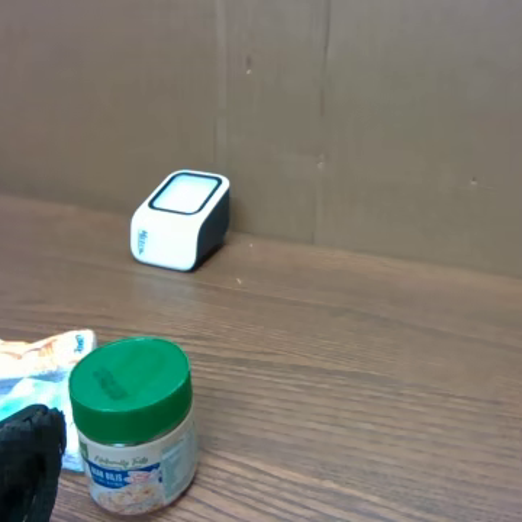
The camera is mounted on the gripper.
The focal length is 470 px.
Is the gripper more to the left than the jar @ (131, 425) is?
Nope
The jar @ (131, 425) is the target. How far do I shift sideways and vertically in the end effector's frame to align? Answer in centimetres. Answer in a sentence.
To center the jar @ (131, 425) on the tool axis, the gripper moves 9.0 cm left and 10.5 cm down.
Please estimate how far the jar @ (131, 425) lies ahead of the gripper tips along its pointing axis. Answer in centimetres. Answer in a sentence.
The approach depth from the fingertips to the jar @ (131, 425) is about 11.0 cm.
